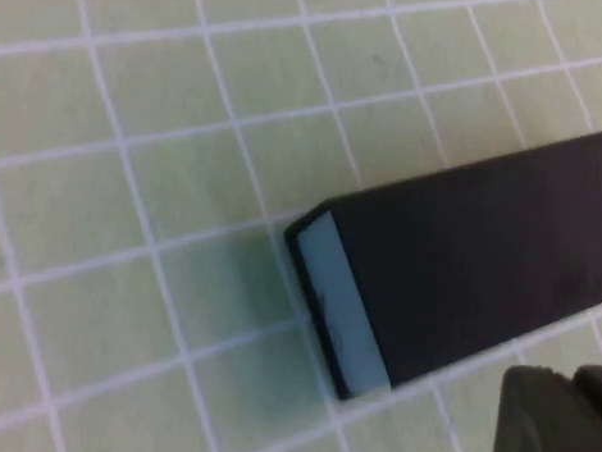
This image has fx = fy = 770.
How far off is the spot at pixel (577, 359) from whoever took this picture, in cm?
That's 33.4 cm.

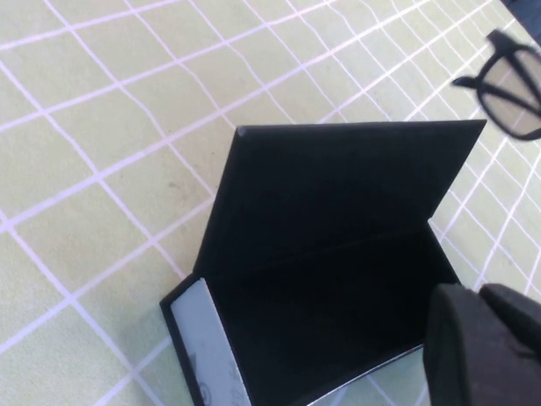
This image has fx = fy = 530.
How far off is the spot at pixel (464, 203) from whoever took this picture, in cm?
That's 40.4 cm.

